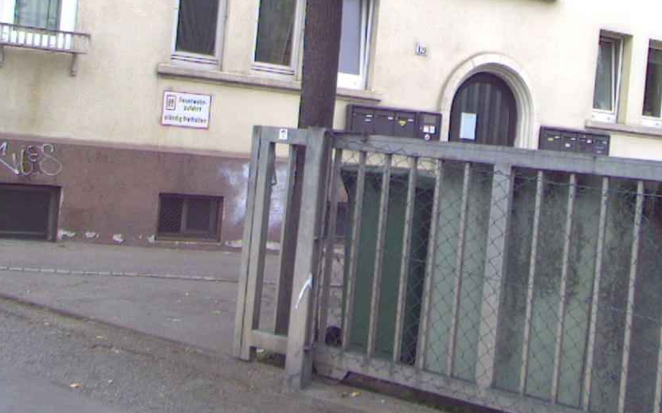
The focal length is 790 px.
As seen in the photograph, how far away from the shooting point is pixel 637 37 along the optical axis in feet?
33.4

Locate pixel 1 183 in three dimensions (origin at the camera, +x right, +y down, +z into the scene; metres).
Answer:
(-3.02, -0.22, 7.38)

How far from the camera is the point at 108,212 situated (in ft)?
25.5

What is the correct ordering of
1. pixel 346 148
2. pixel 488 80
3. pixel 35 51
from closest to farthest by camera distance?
pixel 346 148, pixel 35 51, pixel 488 80

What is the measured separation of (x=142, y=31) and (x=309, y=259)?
2.87m

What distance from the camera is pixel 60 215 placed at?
24.9 feet

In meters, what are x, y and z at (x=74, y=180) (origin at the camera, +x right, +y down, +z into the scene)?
(-2.43, -0.25, 7.60)

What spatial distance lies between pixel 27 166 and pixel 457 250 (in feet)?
16.8

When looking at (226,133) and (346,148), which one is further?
(226,133)

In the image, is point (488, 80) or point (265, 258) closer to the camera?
point (265, 258)

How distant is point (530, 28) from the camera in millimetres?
9504

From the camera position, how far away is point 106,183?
25.3 ft

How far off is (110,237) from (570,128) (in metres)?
5.75

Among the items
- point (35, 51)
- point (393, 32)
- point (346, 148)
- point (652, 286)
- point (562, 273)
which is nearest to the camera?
point (652, 286)

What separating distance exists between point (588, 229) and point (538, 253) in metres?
0.24

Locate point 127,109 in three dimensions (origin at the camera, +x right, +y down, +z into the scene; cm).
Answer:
(-200, -93, 780)

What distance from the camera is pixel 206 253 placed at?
808cm

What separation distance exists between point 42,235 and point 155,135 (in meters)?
1.40

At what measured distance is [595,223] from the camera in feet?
11.0

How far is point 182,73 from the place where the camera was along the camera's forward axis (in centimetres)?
794

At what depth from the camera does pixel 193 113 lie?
8079 millimetres

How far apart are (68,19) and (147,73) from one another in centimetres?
88

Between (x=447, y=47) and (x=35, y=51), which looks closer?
(x=35, y=51)
